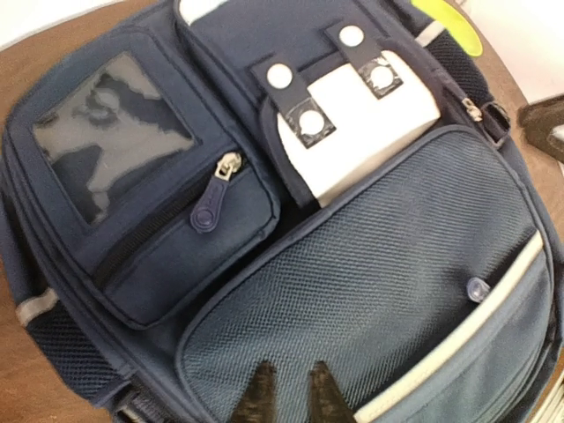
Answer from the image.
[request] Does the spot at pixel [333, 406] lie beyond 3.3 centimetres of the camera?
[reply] Yes.
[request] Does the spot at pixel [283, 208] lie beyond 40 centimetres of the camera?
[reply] No.
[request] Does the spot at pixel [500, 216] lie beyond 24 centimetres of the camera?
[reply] No.
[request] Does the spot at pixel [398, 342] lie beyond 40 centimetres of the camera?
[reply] No.
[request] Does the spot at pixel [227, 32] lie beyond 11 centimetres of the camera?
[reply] Yes.
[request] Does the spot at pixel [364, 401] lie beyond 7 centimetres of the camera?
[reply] Yes.
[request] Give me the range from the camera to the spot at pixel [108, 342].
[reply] Roughly 13.7 centimetres.
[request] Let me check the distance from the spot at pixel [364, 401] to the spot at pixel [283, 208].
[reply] Roughly 11.8 centimetres.
